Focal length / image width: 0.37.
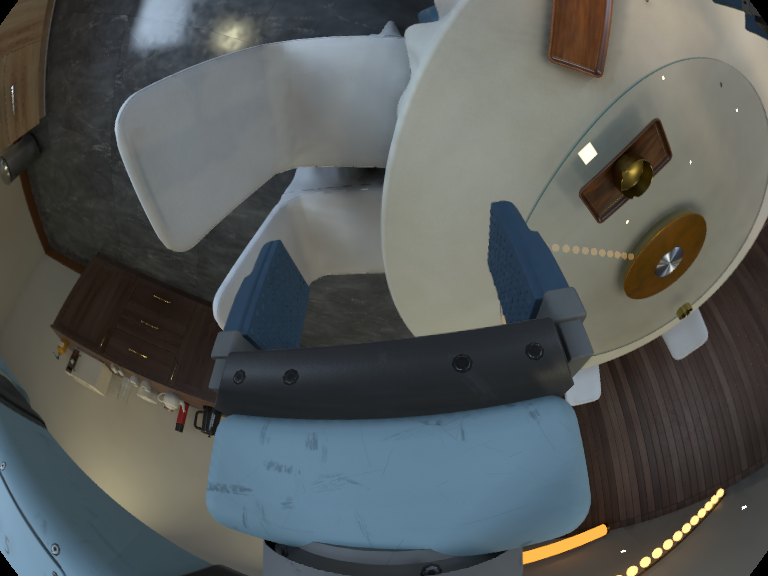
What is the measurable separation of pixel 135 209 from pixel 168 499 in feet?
7.32

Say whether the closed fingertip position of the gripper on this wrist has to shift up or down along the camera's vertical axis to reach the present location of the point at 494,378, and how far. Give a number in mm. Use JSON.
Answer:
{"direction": "down", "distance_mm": 38}

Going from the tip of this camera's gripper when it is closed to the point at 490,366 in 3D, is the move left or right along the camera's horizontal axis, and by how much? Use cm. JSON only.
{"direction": "right", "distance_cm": 2.2}

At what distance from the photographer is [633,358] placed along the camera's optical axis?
2545 mm

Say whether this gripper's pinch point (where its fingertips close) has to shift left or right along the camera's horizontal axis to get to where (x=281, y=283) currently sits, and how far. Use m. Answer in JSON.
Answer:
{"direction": "left", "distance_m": 0.048}

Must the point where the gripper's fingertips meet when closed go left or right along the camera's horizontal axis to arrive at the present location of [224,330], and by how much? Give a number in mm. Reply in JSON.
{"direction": "left", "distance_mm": 62}

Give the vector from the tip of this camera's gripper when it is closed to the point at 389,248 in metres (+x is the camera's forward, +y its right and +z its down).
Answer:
(0.563, 0.012, -0.080)

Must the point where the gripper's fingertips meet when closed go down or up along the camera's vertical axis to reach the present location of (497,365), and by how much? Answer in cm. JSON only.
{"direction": "down", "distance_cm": 3.5}

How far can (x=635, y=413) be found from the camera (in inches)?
88.06

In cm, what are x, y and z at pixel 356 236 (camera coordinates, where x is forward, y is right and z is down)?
(102.9, -10.2, -19.2)

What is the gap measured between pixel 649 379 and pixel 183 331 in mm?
4981

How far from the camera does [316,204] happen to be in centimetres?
92.4

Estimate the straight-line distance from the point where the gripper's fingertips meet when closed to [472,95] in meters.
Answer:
0.45

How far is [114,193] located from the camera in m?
1.21

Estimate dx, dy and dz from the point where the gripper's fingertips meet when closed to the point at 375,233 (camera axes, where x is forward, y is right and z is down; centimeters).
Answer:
(89.1, -3.4, -18.3)

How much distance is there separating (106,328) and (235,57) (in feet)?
7.25

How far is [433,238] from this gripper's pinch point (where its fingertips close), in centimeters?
56.0

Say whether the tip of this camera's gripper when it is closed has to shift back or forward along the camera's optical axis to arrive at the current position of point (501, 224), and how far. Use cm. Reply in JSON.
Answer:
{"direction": "back", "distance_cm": 3.1}

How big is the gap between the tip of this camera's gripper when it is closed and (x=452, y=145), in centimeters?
45.6

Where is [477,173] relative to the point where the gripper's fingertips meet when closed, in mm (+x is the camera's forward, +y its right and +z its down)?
(398, 192, -220)
